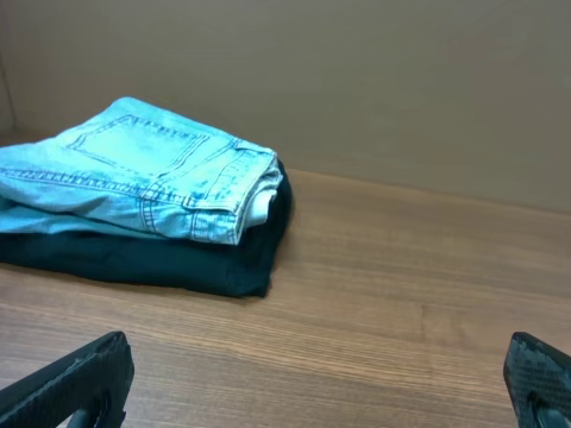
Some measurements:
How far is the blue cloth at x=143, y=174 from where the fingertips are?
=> 34.0cm.
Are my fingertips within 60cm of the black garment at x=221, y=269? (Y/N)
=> Y
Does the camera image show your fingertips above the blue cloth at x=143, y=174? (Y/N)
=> N.
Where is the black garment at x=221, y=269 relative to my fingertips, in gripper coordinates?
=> Left by 9.0cm, down by 12.4cm, forward by 21.9cm.
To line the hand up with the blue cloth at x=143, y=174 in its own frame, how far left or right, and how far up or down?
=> Left by 17.5cm, down by 5.8cm.
